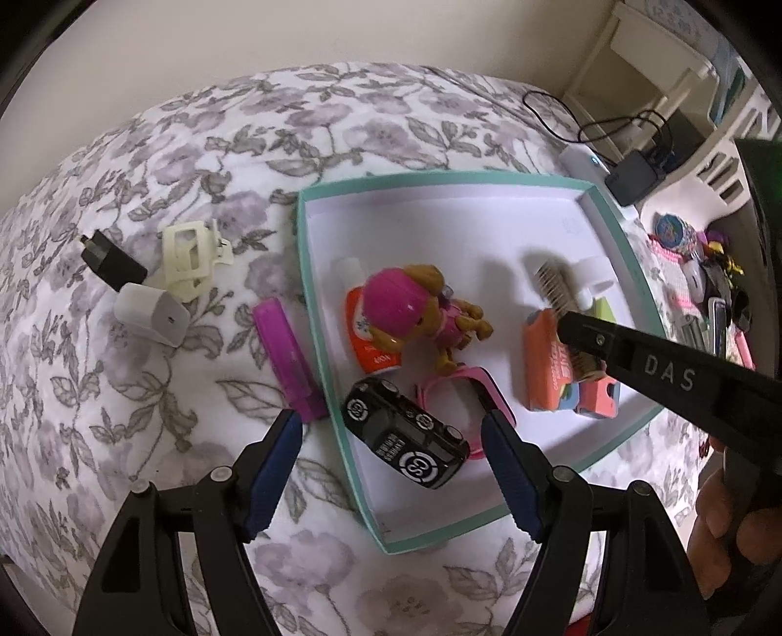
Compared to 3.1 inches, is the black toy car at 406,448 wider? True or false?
False.
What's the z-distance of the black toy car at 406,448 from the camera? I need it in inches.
5.4 inches.
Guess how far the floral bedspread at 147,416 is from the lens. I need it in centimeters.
15.5 centimeters.
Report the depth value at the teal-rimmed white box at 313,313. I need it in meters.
0.161 meters.
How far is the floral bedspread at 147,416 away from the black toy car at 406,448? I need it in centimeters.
18.0 centimeters.
